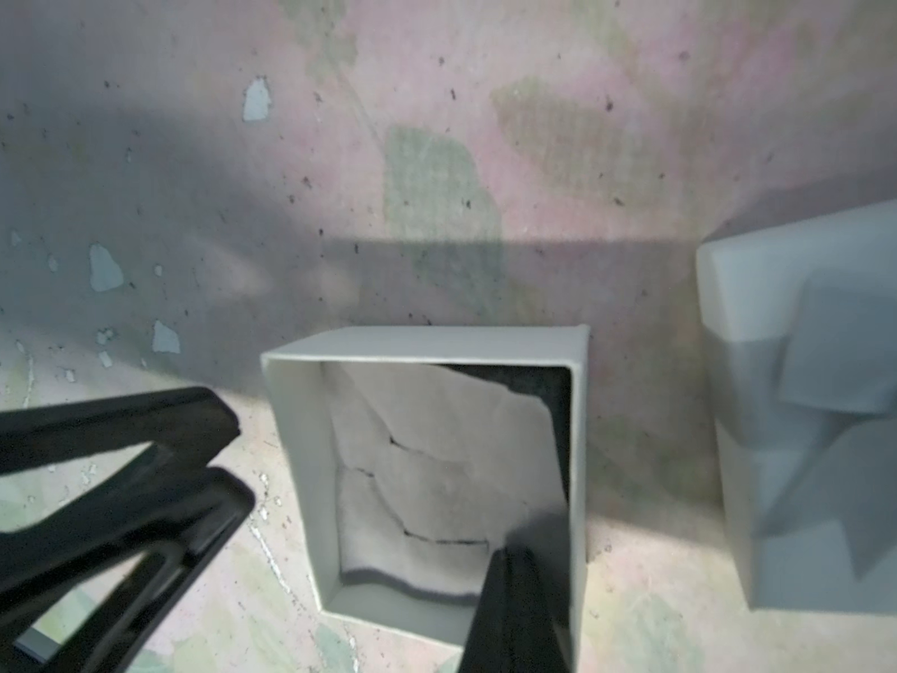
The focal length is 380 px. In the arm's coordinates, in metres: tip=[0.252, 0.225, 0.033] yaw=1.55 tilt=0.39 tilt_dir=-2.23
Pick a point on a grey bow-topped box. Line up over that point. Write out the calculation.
Grey bow-topped box: pixel (864, 437)
Going straight down, the gripper lands at: (529, 507)
Error right in the picture ≈ 0.066 m
Error up in the picture ≈ 0.042 m
Picture right, in the arm's axes = (cos(yaw), sin(yaw)) = (cos(1.55), sin(1.55)) = (0.021, 1.000)
Picture up, in the arm's axes = (-sin(yaw), cos(yaw)) = (-1.000, 0.021)
Move = error right × picture right + error up × picture up = 0.066 × (0.021, 1.000) + 0.042 × (-1.000, 0.021) = (-0.041, 0.067) m
Goal = tip + move = (0.252, 0.225) + (-0.041, 0.067) = (0.211, 0.292) m
Length of the move = √((-0.041)² + 0.067²) = 0.079 m
Lined up already (within 0.02 m)? 0.079 ≥ 0.02, so no
